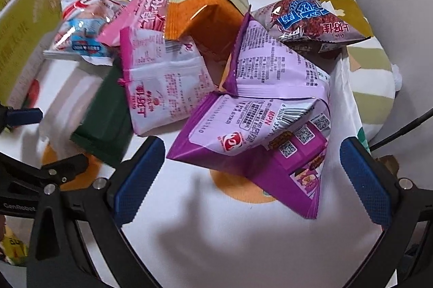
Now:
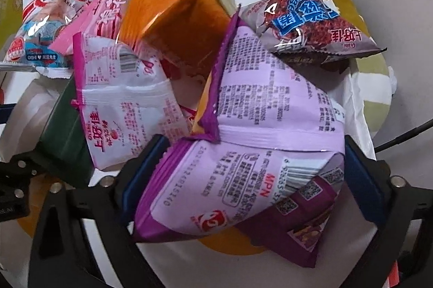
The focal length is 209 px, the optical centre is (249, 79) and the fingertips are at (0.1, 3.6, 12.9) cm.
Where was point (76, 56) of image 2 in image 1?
[123, 44]
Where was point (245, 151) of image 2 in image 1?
[255, 100]
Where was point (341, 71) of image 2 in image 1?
[335, 58]
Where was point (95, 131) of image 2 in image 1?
[139, 101]
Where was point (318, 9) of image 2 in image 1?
[312, 9]
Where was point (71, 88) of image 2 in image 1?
[115, 71]
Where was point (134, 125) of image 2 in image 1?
[175, 91]
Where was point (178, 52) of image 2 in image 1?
[207, 44]
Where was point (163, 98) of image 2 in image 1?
[199, 68]
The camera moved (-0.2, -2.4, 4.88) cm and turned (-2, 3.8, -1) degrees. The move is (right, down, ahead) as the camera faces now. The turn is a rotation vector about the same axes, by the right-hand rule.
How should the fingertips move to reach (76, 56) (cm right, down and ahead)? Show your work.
Match in image 1: (123, 44)
Lens distortion: too large to triangulate
Depth ≈ 10.9 cm
Right of the camera ≈ -12.4 cm
Down from the camera ≈ -1.6 cm
From the fingertips = (right, down, depth) - fingertips = (-12.4, -1.6, 10.9) - (0.1, 3.6, 12.9) = (-12.5, -5.2, -2.0) cm
Between the fingers? no
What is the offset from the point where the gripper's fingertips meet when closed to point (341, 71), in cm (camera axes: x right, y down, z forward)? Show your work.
Match in image 1: (335, 58)
Lens distortion: small
With the camera's turn undone = (335, 58) rotated by (2, -3.8, 1) degrees = (320, 53)
Shift in x = 320 - 341 = -21 px
Pixels from centre = 320 - 249 = 71 px
Depth = (focal length × move right - pixels from centre × move ahead) / shift = (209 × (-0.2) - 71 × 4.88) / (-21) = (-41.8 - 346.48) / (-21) = -388.28 / (-21) = 18.5 cm
Right of the camera ≈ 8.7 cm
Down from the camera ≈ -0.7 cm
From the fingertips = (right, down, depth) - fingertips = (8.7, -0.7, 18.5) - (0.1, 3.6, 12.9) = (8.6, -4.3, 5.6) cm
Between the fingers? no
